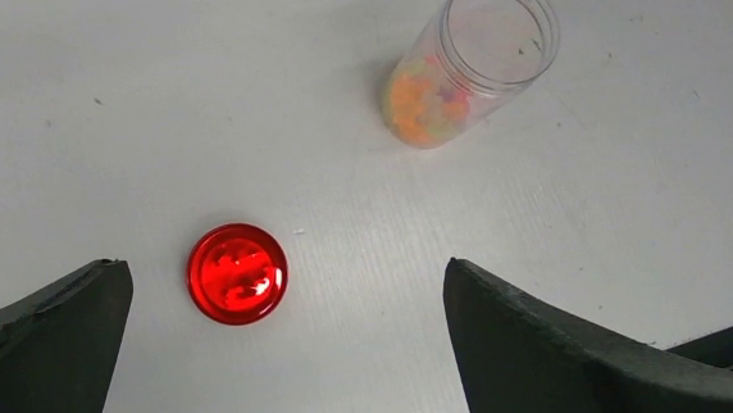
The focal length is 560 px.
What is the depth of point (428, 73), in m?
0.31
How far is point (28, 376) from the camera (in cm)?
9.3
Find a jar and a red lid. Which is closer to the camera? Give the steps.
Jar: pixel (483, 50), depth: about 28.5 cm
Red lid: pixel (238, 269), depth: about 35.8 cm
Compare the depths: 28.5 < 35.8
Closer: jar
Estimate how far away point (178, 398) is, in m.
0.35
